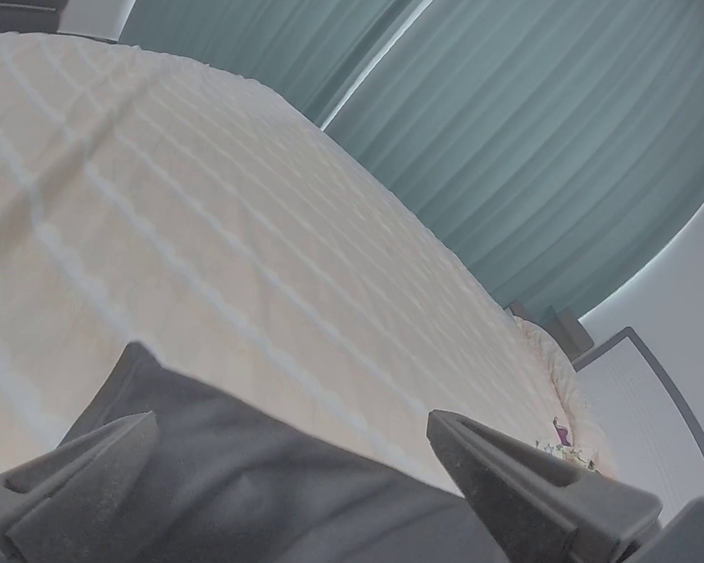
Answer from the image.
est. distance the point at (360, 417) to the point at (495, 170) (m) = 1.497
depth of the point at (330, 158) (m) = 0.870
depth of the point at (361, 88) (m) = 1.309
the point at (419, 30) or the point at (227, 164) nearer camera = point at (227, 164)
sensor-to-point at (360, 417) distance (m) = 0.268
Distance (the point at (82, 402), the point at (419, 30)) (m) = 1.704
